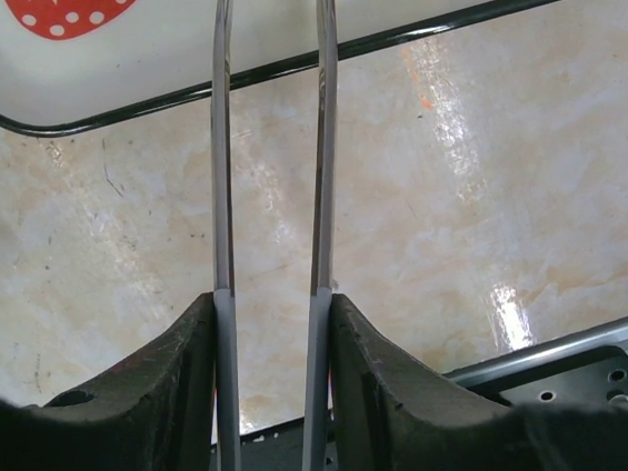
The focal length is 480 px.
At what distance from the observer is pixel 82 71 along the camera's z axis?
211 mm

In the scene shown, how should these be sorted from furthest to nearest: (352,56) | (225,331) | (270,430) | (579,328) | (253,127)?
(270,430) > (579,328) > (253,127) > (352,56) > (225,331)

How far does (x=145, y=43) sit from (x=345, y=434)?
0.182 meters

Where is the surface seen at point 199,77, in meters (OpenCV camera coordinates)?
(-0.051, -0.070, 0.210)

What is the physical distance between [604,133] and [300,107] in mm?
145

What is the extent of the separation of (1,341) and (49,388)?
0.042 m

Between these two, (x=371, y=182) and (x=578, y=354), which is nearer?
(x=371, y=182)

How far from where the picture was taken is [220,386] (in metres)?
0.119

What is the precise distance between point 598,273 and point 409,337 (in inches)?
4.22

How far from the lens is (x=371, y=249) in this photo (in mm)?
258

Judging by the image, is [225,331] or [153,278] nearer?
[225,331]

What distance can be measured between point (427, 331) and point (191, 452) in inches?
8.31

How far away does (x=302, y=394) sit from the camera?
30.1cm

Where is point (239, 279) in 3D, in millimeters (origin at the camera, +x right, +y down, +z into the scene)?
(-41, 24, 264)

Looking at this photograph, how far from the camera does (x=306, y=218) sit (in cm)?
24.9

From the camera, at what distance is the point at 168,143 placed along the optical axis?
23.1 centimetres

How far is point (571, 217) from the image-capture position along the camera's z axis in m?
0.252

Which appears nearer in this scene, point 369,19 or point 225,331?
point 225,331

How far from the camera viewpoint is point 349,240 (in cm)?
25.5

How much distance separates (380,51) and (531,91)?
7.2cm

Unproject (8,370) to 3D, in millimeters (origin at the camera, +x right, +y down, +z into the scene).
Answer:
(-192, 85, 290)

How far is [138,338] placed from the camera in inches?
11.05

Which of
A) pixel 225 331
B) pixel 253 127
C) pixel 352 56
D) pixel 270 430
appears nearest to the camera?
pixel 225 331
